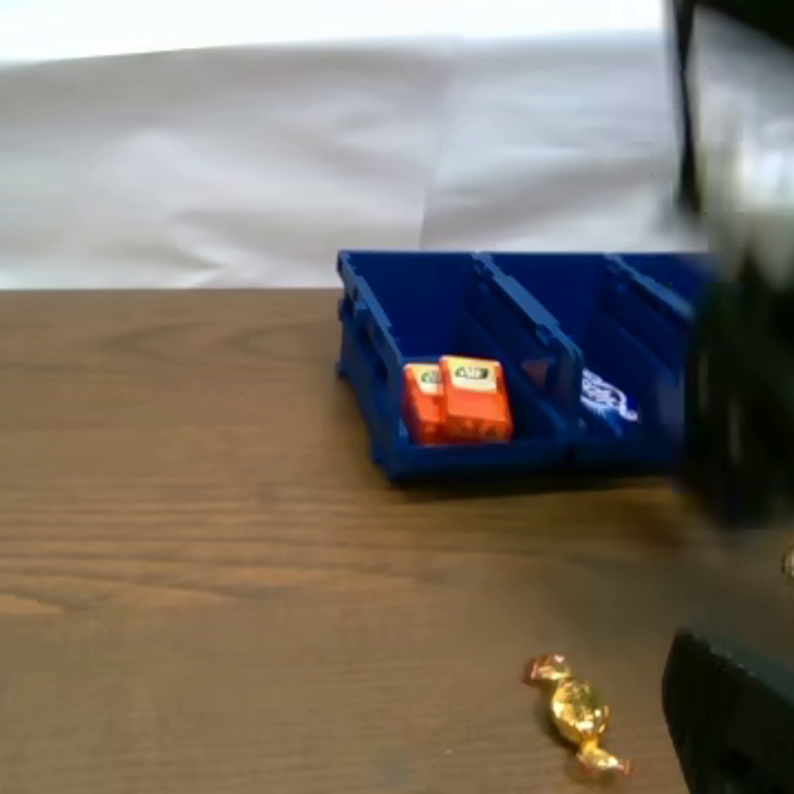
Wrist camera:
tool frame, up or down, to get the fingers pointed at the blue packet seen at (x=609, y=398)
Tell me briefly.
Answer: You'd move down.
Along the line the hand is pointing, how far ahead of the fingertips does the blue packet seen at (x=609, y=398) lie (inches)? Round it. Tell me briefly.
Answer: Around 14 inches forward.
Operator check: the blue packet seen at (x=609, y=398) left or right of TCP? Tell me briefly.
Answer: That's right.
